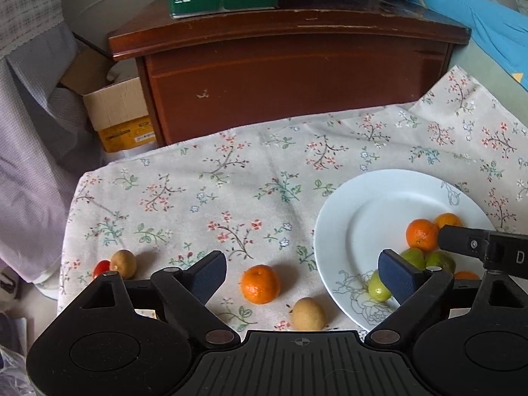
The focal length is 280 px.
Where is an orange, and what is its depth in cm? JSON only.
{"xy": [260, 284], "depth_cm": 20.8}
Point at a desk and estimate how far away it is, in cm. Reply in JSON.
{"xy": [242, 185], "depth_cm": 30.8}
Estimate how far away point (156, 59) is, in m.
0.260
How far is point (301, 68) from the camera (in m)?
0.332
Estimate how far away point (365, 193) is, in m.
0.300
